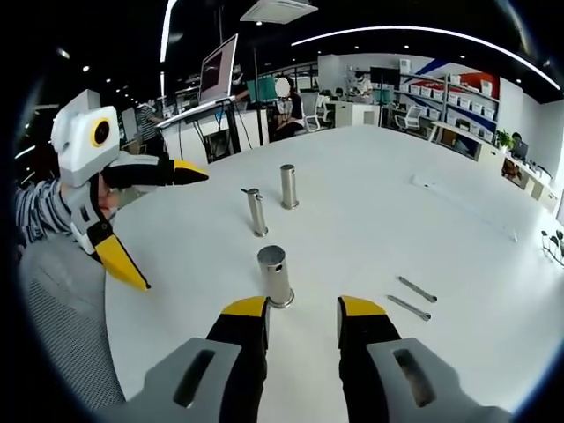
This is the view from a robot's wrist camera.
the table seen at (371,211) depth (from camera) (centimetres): 26
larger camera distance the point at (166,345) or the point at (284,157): point at (284,157)
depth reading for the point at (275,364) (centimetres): 11
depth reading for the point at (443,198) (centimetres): 28
